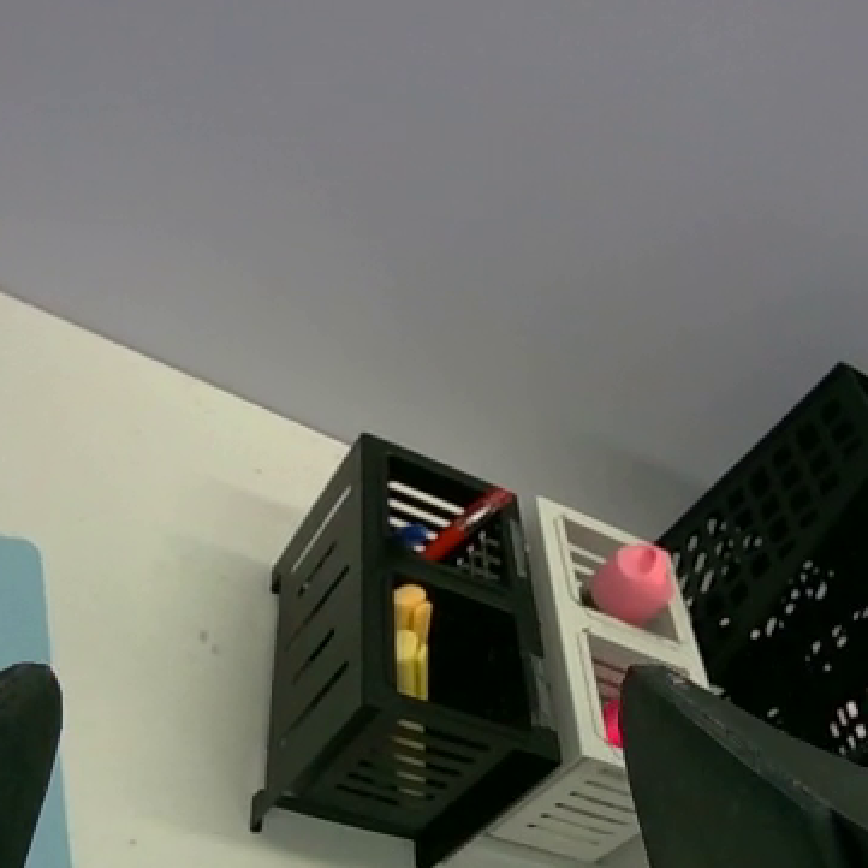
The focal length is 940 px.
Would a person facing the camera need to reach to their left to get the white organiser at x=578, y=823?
yes
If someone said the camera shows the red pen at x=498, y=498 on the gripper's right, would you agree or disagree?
agree
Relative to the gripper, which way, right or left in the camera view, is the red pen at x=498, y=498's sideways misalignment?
right
